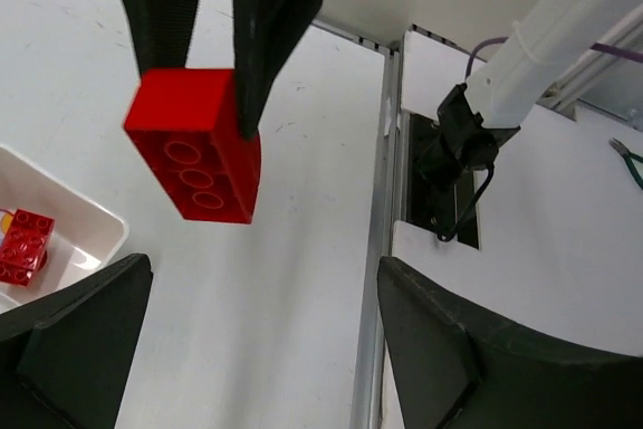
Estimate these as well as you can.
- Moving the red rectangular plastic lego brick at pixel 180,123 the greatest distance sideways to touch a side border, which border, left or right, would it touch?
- right
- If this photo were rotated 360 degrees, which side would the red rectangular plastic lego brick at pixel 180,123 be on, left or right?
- left
